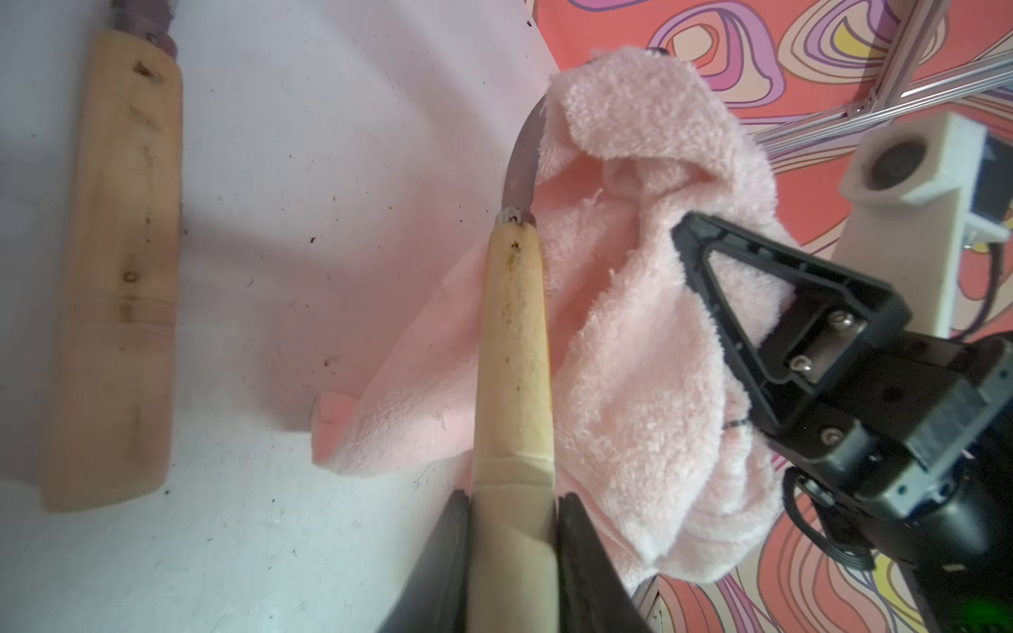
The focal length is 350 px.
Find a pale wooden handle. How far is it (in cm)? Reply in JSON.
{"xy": [111, 418], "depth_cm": 9.1}
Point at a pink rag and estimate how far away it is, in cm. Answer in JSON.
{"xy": [649, 154], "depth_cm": 11.7}
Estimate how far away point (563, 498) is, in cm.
8.9
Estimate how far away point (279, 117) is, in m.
0.16
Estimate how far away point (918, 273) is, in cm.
14.3
